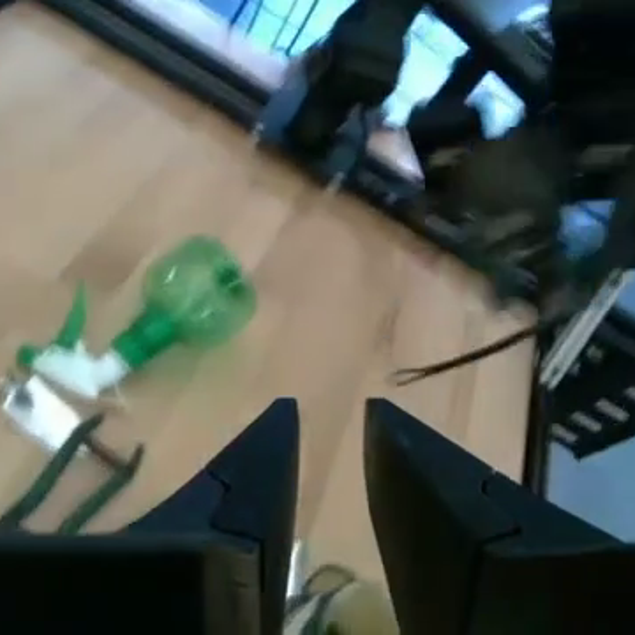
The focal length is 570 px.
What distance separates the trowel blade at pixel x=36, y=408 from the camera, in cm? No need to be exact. 41
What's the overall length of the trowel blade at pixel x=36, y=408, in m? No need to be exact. 0.06
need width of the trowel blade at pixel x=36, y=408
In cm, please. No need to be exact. 3
